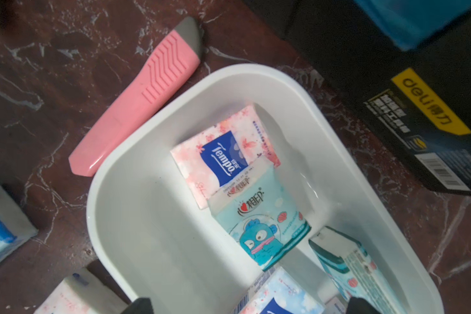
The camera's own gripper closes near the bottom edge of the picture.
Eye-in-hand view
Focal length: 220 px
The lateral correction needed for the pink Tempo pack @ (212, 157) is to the left.
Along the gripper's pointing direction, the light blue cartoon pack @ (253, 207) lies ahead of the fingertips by 67 mm.
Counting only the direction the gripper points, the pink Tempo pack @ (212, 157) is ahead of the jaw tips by 99 mm.
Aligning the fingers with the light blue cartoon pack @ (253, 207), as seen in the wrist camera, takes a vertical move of 7 mm up.
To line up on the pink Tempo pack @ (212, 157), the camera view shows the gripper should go up.
